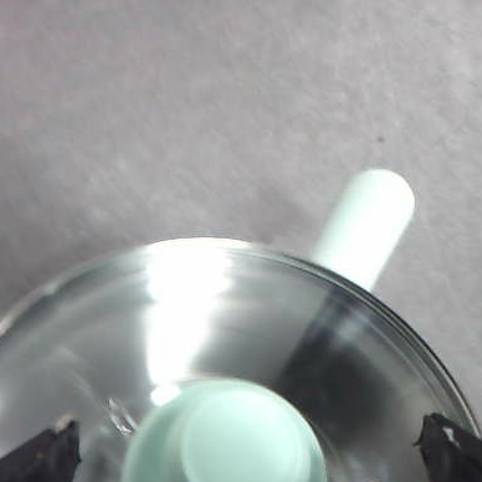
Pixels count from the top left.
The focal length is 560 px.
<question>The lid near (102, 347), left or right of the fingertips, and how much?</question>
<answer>left: 49 millimetres</answer>
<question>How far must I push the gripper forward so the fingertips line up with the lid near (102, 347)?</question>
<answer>around 58 millimetres</answer>
